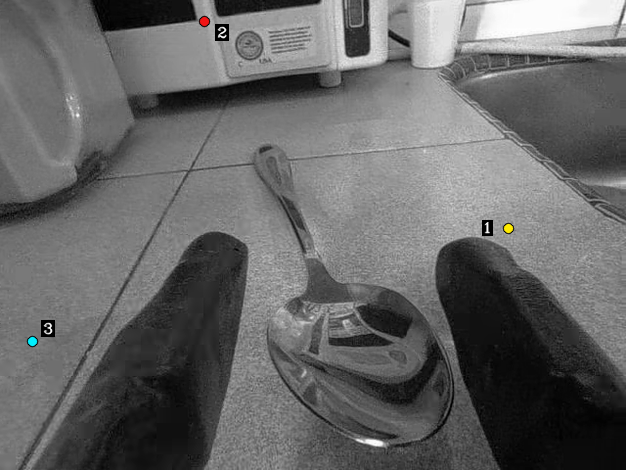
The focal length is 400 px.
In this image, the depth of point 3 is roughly 133 millimeters.
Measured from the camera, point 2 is 265 millimeters away.
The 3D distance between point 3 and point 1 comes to 179 millimeters.
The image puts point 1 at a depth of 156 millimeters.
